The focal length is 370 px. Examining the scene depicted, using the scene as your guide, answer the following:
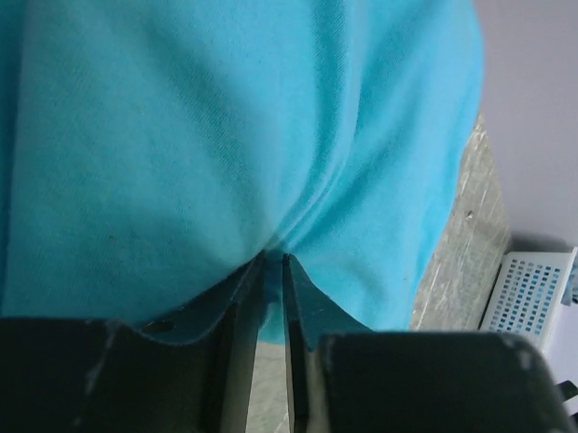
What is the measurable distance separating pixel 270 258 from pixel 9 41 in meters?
0.103

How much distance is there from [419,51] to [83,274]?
0.158 meters

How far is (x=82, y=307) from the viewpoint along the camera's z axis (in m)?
0.098

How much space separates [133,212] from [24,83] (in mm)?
40

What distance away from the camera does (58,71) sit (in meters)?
0.087

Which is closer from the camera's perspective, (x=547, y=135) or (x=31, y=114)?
(x=31, y=114)

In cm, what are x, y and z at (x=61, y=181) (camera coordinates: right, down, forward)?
(-5.8, -0.9, 9.1)

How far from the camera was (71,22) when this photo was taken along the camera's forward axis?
0.277 ft

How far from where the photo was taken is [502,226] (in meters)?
0.633

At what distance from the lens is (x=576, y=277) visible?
78.3 cm

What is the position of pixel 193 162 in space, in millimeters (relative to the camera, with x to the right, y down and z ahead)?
(-29, -16, 109)

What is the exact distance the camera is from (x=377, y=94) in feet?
0.515

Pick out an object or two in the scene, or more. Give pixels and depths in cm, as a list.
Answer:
- turquoise t-shirt (221,132): 11.1 cm

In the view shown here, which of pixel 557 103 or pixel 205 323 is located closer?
pixel 205 323

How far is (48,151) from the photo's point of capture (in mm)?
89

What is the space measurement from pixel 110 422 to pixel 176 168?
8.1 centimetres

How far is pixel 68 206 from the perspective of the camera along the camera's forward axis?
0.093 meters

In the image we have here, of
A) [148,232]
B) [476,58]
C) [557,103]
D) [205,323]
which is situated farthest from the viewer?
[557,103]
